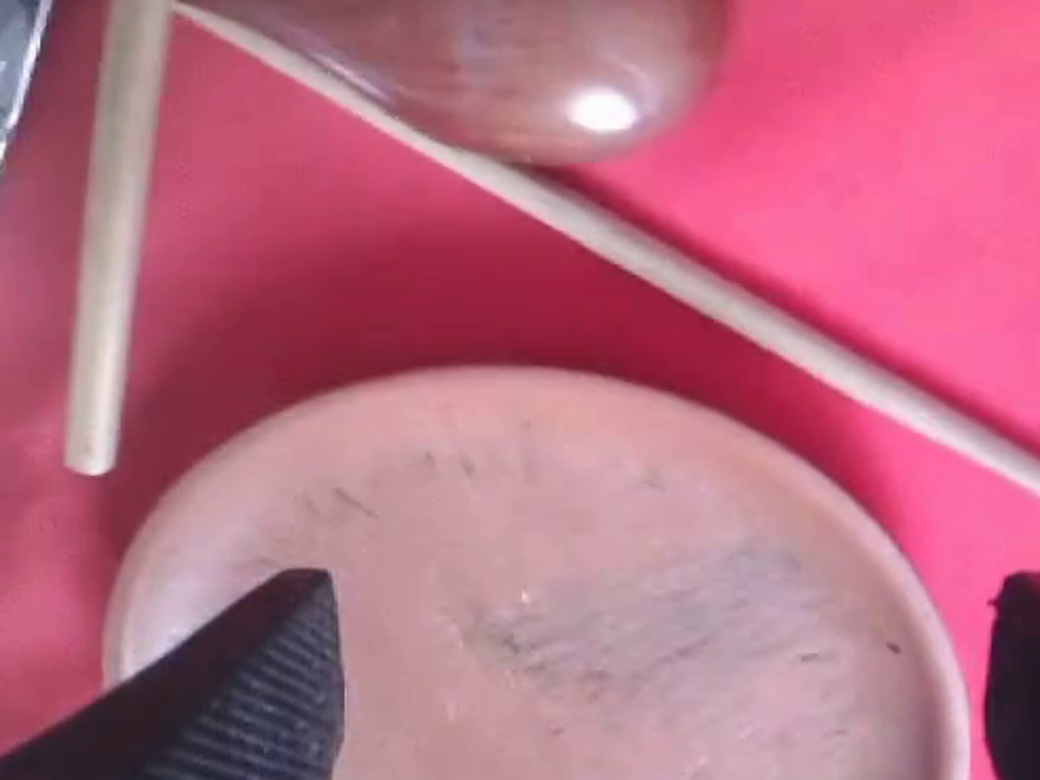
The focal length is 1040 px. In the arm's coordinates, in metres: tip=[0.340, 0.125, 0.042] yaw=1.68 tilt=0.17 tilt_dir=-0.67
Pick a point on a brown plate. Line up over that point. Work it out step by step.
Brown plate: at (654, 675)
Where the gripper would land: (689, 443)
Offset right in the picture ≈ -0.004 m
Offset up in the picture ≈ -0.048 m
Picture right, in the arm's axes = (cos(yaw), sin(yaw)) = (cos(1.68), sin(1.68)) = (-0.109, 0.994)
Picture up, in the arm's axes = (-sin(yaw), cos(yaw)) = (-0.994, -0.109)
Move = offset right × picture right + offset up × picture up = -0.004 × (-0.109, 0.994) + (-0.048) × (-0.994, -0.109) = (0.048, 0.001) m
Target = tip + move = (0.340, 0.125) + (0.048, 0.001) = (0.388, 0.126) m
Length of the move = √(0.048² + 0.001²) = 0.048 m
Lined up already (within 0.02 m)? 0.048 ≥ 0.02, so no
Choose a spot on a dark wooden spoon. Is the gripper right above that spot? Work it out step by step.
Dark wooden spoon: at (535, 28)
Where the gripper would land: (689, 443)
Offset right in the picture ≈ -0.022 m
Offset up in the picture ≈ 0.060 m
Picture right, in the arm's axes = (cos(yaw), sin(yaw)) = (cos(1.68), sin(1.68)) = (-0.109, 0.994)
Picture up, in the arm's axes = (-sin(yaw), cos(yaw)) = (-0.994, -0.109)
Move = offset right × picture right + offset up × picture up = -0.022 × (-0.109, 0.994) + 0.060 × (-0.994, -0.109) = (-0.057, -0.028) m
Target = tip + move = (0.340, 0.125) + (-0.057, -0.028) = (0.283, 0.097) m
Length of the move = √((-0.057)² + (-0.028)²) = 0.064 m
Lined up (within 0.02 m)? 0.064 ≥ 0.02, so no
